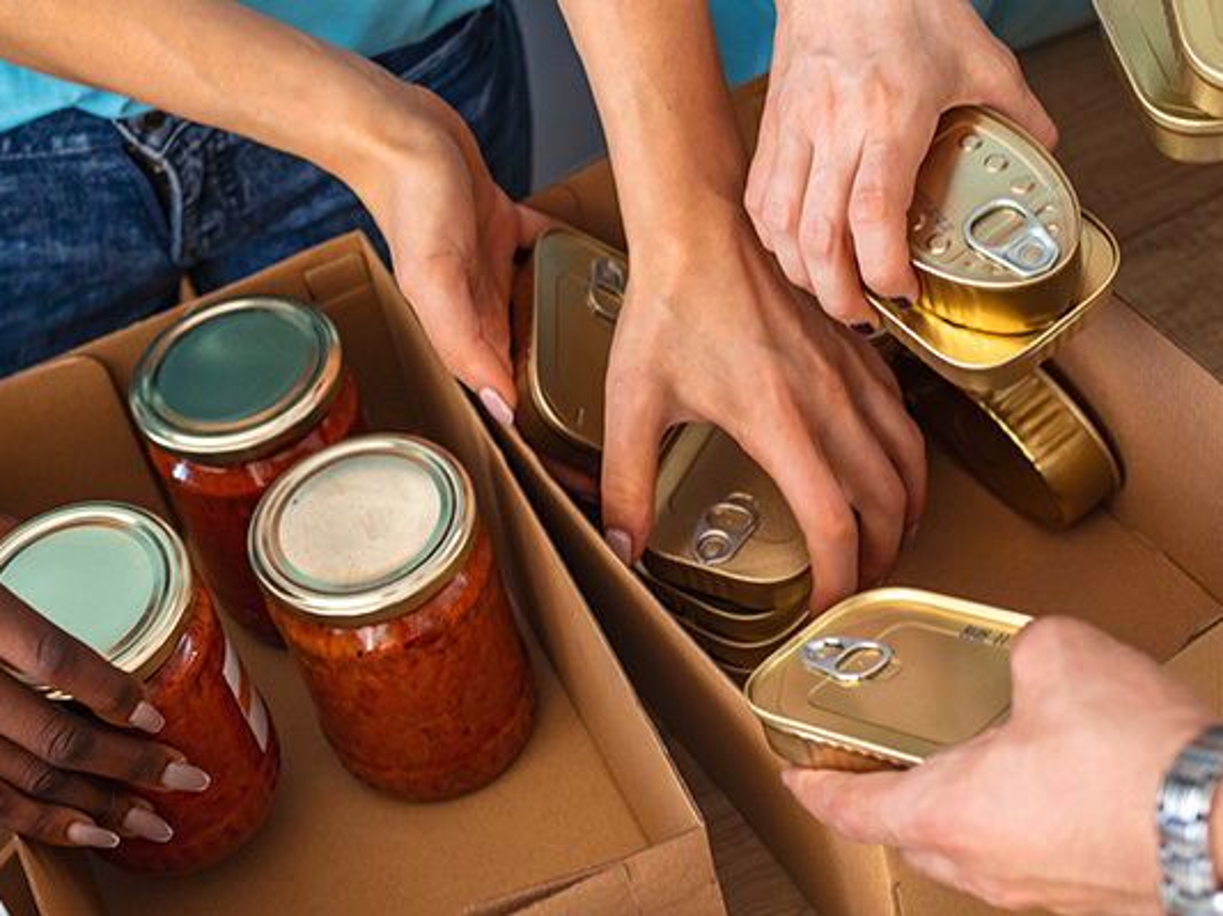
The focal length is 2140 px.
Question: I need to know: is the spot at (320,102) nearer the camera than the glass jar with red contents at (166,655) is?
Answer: No.

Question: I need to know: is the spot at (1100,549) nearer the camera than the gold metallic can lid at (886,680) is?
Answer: No.

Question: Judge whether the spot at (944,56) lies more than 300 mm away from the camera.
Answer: Yes.

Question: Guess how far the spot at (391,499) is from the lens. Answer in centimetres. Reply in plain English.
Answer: The distance between the lens and the spot at (391,499) is 69.6 cm.

